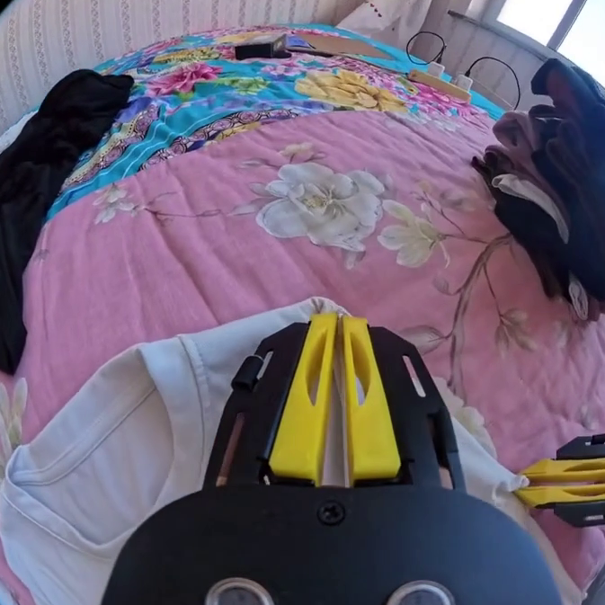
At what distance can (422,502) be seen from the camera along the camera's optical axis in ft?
0.14

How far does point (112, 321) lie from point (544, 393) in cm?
39.9

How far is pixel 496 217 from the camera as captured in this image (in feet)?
0.84

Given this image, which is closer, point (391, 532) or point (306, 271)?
point (391, 532)

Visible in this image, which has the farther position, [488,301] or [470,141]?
[470,141]

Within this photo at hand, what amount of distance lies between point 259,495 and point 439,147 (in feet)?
1.49

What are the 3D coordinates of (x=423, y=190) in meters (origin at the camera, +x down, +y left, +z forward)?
(-0.133, -0.136, 0.255)

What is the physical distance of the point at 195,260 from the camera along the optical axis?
0.19 meters

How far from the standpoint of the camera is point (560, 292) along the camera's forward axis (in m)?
0.22

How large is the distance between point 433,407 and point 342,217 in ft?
0.62

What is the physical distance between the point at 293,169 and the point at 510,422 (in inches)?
12.85

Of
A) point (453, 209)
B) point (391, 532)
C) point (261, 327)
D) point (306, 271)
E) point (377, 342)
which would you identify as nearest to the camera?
point (391, 532)

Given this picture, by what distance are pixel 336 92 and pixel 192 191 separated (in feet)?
1.20

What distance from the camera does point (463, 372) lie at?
173 mm

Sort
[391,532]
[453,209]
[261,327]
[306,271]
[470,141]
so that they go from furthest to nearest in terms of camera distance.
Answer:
[470,141] > [453,209] > [306,271] > [261,327] > [391,532]

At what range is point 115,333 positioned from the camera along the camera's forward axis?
0.547ft

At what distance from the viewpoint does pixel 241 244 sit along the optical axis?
0.20 meters

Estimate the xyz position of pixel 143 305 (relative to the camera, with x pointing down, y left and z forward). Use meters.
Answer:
(0.001, 0.123, 0.177)

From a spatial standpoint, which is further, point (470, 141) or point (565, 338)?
point (470, 141)

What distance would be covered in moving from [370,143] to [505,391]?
33.1 centimetres

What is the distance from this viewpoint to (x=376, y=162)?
0.27 m

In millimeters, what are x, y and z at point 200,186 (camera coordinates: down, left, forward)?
(-118, 108, 238)

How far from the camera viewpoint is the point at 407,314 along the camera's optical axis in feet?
0.62
